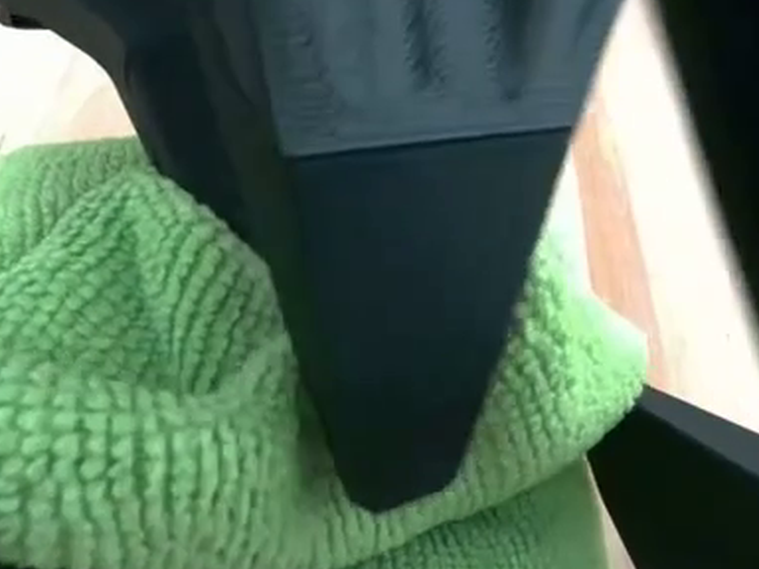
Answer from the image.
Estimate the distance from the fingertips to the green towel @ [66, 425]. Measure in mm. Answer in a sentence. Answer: The separation between the fingertips and the green towel @ [66, 425] measures 62mm.
